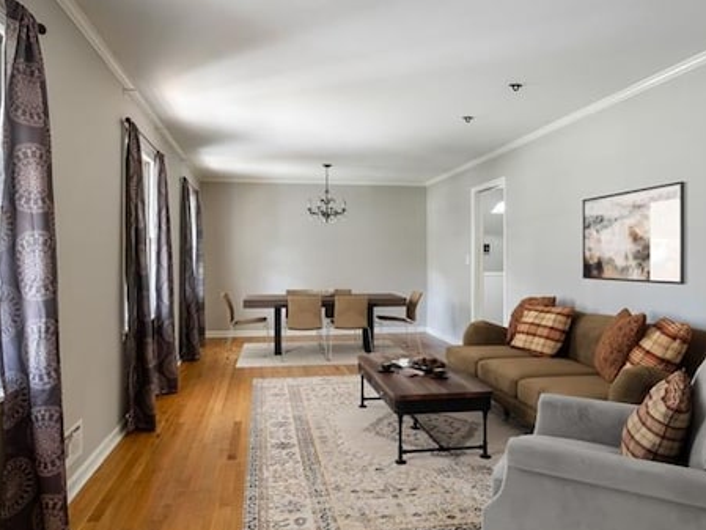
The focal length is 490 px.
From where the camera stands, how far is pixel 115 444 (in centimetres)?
329

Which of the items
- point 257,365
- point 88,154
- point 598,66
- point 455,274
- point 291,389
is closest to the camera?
point 88,154

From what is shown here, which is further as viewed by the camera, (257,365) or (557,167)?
(257,365)

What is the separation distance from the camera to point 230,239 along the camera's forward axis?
26.0 ft

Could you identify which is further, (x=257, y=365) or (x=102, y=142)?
(x=257, y=365)

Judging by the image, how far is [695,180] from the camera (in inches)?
130

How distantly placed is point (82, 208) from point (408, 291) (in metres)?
6.38

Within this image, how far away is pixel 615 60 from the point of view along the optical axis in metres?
3.23

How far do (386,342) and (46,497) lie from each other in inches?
225

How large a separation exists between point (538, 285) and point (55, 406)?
14.5 feet

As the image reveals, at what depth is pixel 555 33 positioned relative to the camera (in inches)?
111

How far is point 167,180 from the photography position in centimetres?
504

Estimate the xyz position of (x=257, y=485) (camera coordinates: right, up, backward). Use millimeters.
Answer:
(-544, -1241, -2739)

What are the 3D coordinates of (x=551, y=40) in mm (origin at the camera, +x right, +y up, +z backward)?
(1172, 1335, -2906)

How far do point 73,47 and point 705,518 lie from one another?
136 inches

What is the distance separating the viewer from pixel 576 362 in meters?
3.96

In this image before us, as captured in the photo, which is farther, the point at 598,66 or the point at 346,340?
the point at 346,340

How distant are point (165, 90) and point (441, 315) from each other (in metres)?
5.60

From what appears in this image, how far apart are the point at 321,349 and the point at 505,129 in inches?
145

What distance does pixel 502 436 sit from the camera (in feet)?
11.6

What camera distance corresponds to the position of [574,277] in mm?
4501

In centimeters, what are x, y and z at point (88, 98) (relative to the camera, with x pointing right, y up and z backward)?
(-158, 99, -284)

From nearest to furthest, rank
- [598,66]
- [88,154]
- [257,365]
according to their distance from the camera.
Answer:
[88,154]
[598,66]
[257,365]
